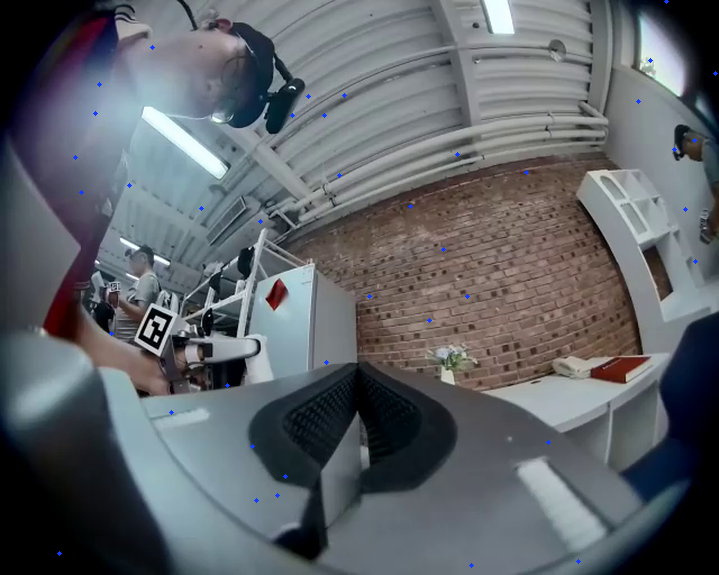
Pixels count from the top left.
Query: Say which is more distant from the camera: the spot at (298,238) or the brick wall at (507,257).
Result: The spot at (298,238)
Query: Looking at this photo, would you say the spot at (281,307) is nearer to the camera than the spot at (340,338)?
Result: Yes
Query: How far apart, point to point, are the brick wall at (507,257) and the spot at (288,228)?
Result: 230.5 centimeters
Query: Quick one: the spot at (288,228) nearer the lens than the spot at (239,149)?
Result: No
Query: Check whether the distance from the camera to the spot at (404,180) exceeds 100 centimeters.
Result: Yes
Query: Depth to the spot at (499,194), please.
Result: 110.4 centimeters
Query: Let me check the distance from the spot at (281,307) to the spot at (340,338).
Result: 39.9 centimeters
